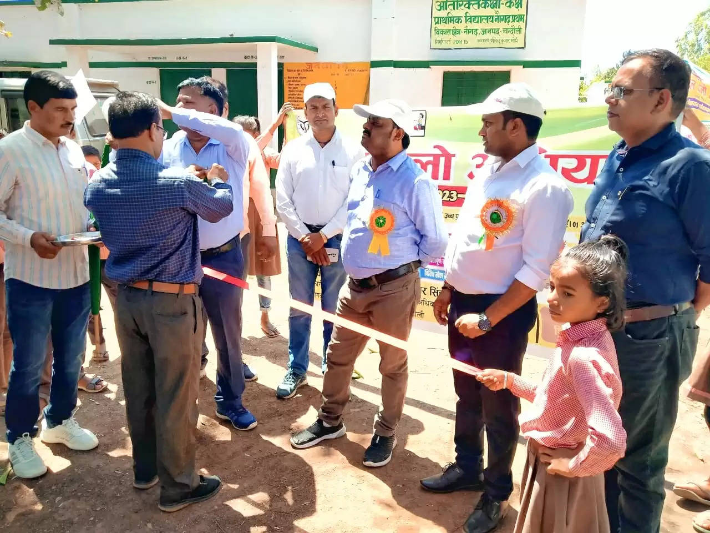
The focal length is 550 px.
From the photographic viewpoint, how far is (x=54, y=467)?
323 cm

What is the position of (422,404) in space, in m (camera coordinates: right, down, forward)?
(0.51, 1.04, 4.15)

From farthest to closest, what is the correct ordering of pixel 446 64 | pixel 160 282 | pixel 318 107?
pixel 446 64 → pixel 318 107 → pixel 160 282

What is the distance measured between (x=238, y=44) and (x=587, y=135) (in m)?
9.34

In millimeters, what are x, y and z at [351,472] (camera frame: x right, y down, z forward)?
(-18, 1220, 3273)

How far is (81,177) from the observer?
323 centimetres

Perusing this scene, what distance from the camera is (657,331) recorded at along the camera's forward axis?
86.3 inches

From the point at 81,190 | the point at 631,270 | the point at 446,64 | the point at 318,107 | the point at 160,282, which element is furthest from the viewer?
the point at 446,64

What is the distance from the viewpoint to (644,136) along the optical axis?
2.23 meters

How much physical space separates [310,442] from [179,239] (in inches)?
64.4

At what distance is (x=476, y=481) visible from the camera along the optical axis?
311 cm

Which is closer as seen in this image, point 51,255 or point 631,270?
point 631,270

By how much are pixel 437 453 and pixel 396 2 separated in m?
10.1

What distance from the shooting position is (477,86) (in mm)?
11344

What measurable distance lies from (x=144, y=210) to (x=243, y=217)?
127cm

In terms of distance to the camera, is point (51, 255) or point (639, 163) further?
point (51, 255)

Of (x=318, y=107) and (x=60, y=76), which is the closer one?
(x=60, y=76)

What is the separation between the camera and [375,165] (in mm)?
3234

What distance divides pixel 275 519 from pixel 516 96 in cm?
239

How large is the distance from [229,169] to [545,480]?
2.47 meters

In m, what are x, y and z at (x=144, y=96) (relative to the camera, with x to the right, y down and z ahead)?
(-0.99, -0.80, 2.60)

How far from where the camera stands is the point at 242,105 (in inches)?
502

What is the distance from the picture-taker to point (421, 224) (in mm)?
3121
